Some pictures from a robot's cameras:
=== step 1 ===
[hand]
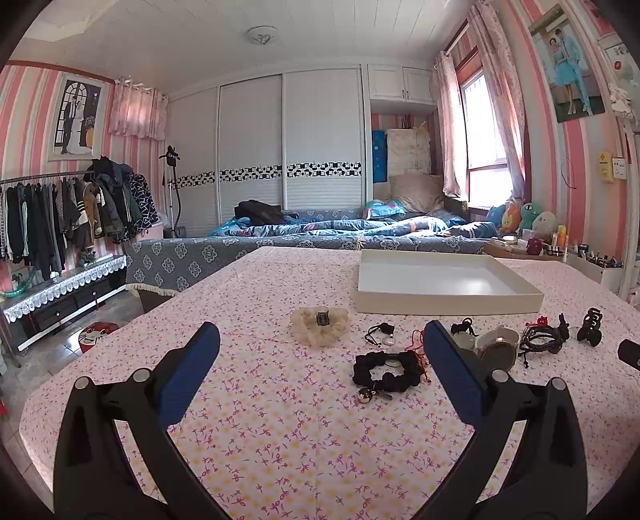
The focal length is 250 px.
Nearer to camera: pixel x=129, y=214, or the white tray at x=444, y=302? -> white tray at x=444, y=302
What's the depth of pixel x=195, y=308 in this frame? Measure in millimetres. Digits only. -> 352
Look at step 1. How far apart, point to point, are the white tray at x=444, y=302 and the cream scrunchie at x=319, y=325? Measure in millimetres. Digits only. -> 182
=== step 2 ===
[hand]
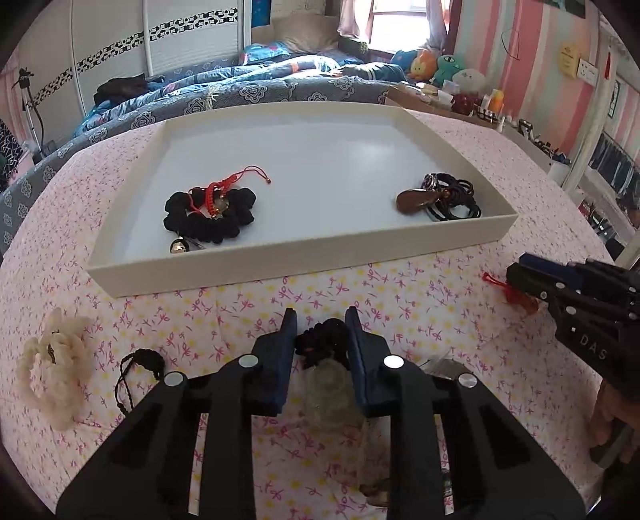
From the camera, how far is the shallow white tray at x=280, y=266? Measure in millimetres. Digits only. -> 139
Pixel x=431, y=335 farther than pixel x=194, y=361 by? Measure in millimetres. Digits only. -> 20
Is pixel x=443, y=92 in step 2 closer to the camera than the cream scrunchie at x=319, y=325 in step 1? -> Nope.
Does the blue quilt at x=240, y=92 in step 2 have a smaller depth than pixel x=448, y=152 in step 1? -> Yep.
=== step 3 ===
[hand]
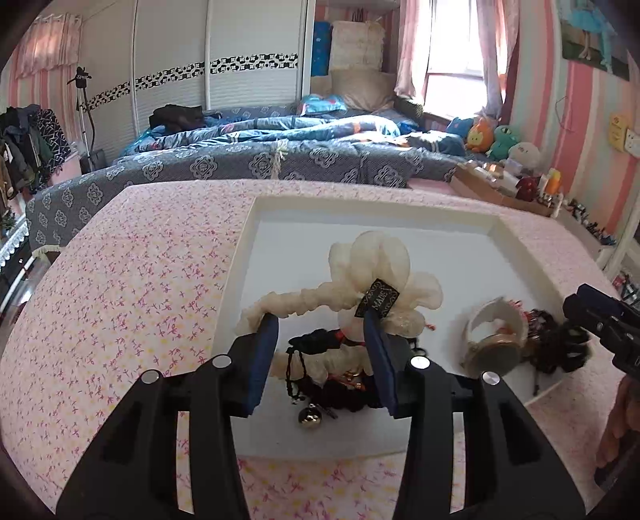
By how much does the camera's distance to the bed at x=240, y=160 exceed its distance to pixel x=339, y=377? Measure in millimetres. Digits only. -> 499
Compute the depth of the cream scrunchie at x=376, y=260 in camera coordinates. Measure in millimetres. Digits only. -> 125
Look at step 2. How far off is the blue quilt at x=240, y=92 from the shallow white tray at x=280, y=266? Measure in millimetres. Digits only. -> 681
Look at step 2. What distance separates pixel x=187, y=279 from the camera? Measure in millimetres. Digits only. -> 128
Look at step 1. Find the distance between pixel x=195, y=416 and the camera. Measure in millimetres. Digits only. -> 156
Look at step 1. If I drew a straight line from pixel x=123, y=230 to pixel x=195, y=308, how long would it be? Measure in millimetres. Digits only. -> 2545
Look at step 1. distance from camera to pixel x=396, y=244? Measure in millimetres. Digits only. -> 981
